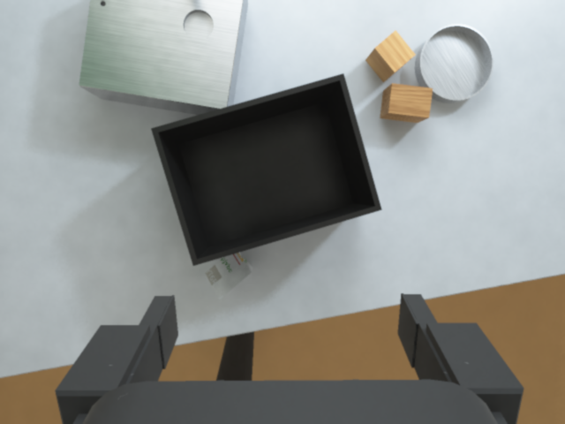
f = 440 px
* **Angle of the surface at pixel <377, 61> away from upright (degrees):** 0°
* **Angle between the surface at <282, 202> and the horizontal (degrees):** 0°
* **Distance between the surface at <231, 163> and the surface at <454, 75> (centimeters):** 32.5 cm
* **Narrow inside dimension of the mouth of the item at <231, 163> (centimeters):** 14.2 cm
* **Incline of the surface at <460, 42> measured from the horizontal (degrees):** 0°
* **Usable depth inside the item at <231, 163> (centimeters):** 11.4 cm
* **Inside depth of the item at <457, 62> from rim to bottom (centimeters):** 1.7 cm
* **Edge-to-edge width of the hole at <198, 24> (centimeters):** 3.5 cm
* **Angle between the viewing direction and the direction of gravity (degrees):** 4°
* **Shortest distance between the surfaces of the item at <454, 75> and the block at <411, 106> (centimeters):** 0.6 cm
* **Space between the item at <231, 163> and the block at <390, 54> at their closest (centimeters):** 7.2 cm
